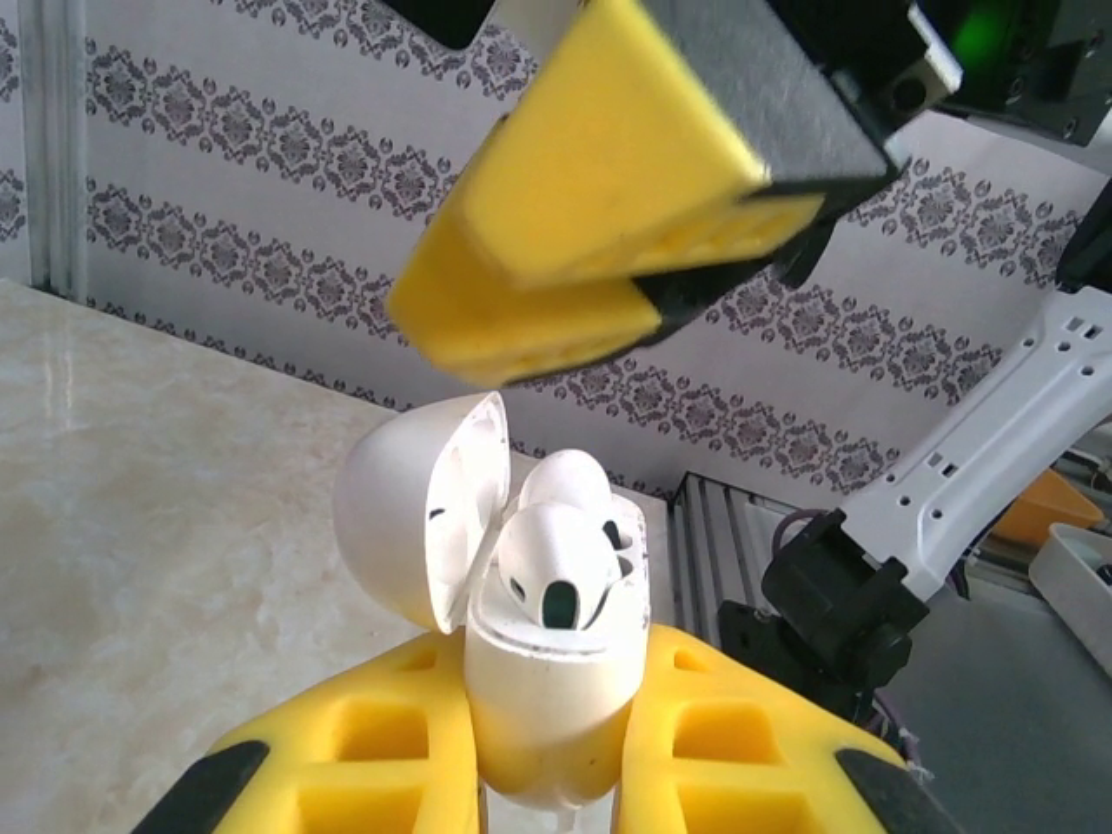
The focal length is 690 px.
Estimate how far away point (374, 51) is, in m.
0.623
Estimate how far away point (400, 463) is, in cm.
7.5
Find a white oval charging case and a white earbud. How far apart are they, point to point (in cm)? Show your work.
White oval charging case: at (423, 487), depth: about 7.2 cm
White earbud: at (558, 563), depth: about 7.1 cm
Offset across the image: about 1.6 cm
Depth offset = 7.2 - 7.1 = 0.1 cm
Distance = sqrt(offset across the image^2 + depth offset^2) = sqrt(1.6^2 + 0.1^2) = 1.6 cm
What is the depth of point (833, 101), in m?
0.112
